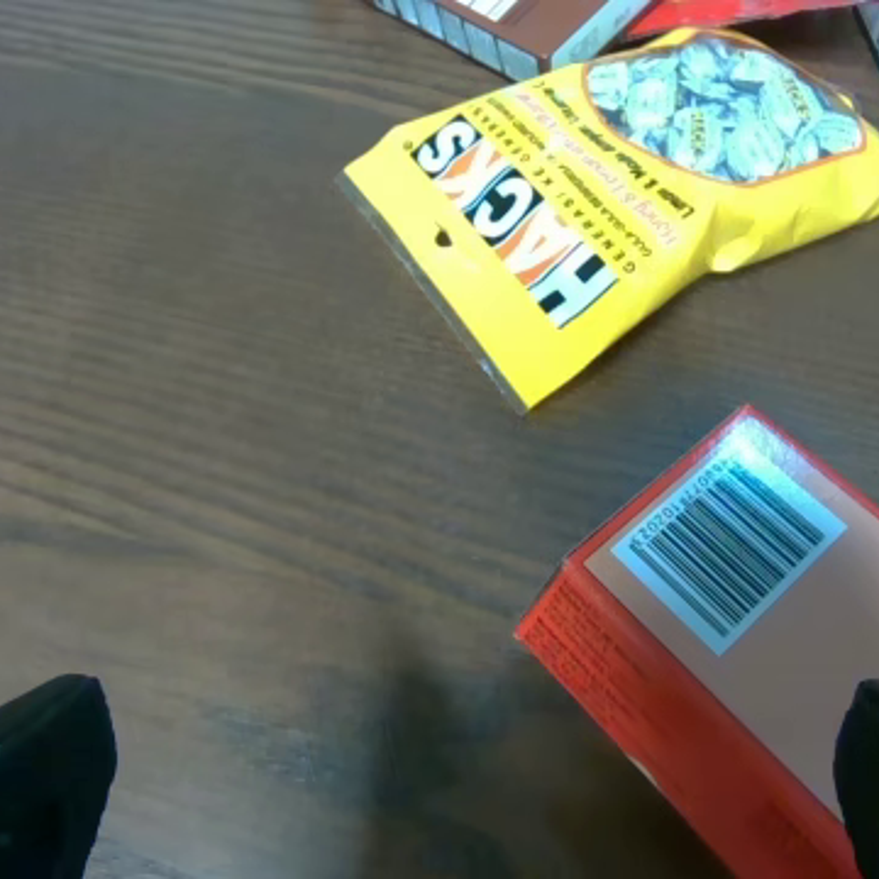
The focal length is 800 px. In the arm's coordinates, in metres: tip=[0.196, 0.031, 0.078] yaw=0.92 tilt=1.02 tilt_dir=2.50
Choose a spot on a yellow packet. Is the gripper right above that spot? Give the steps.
Yellow packet: pixel (665, 162)
Going straight down, the gripper lands at: (467, 817)
Error right in the picture ≈ 0.058 m
Error up in the picture ≈ 0.179 m
Picture right, in the arm's axes = (cos(yaw), sin(yaw)) = (cos(0.92), sin(0.92)) = (0.606, 0.796)
Picture up, in the arm's axes = (-sin(yaw), cos(yaw)) = (-0.796, 0.606)
Move = error right × picture right + error up × picture up = 0.058 × (0.606, 0.796) + 0.179 × (-0.796, 0.606) = (-0.107, 0.155) m
Goal = tip + move = (0.196, 0.031) + (-0.107, 0.155) = (0.089, 0.186) m
Distance to move = √((-0.107)² + 0.155²) = 0.188 m
Lined up (within 0.02 m)? 0.188 ≥ 0.02, so no
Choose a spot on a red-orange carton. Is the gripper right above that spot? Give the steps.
Red-orange carton: pixel (750, 596)
Going straight down, the gripper lands at: (467, 817)
Error right in the picture ≈ 0.055 m
Error up in the picture ≈ 0.034 m
Picture right, in the arm's axes = (cos(yaw), sin(yaw)) = (cos(0.92), sin(0.92)) = (0.606, 0.796)
Picture up, in the arm's axes = (-sin(yaw), cos(yaw)) = (-0.796, 0.606)
Move = error right × picture right + error up × picture up = 0.055 × (0.606, 0.796) + 0.034 × (-0.796, 0.606) = (0.006, 0.064) m
Goal = tip + move = (0.196, 0.031) + (0.006, 0.064) = (0.202, 0.095) m
Distance to move = √(0.006² + 0.064²) = 0.064 m
Lined up (within 0.02 m)? 0.064 ≥ 0.02, so no
